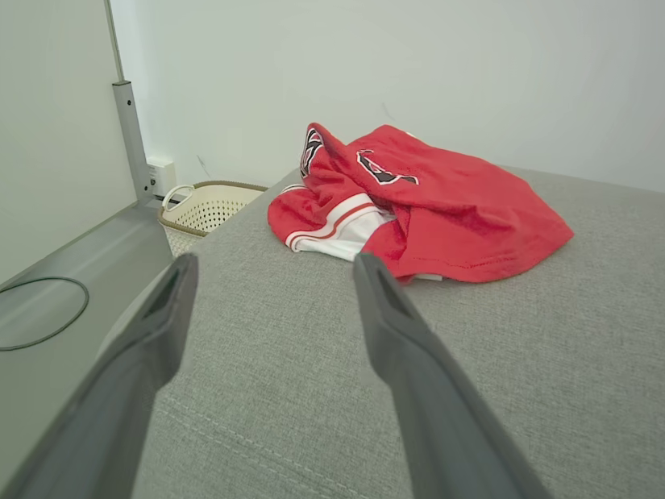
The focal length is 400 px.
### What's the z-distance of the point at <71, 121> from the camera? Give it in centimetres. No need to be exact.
70

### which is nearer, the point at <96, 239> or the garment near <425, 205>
garment near <425, 205>

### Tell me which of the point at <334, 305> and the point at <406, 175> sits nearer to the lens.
point at <334, 305>

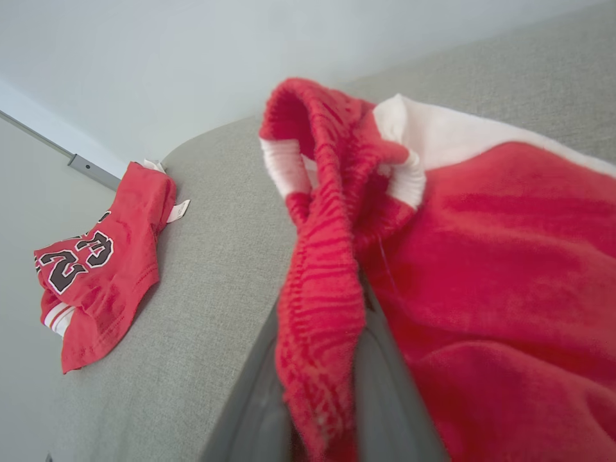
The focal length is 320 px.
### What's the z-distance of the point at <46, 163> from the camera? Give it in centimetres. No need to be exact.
97

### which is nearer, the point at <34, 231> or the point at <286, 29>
point at <286, 29>

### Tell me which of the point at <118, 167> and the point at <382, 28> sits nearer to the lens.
point at <382, 28>

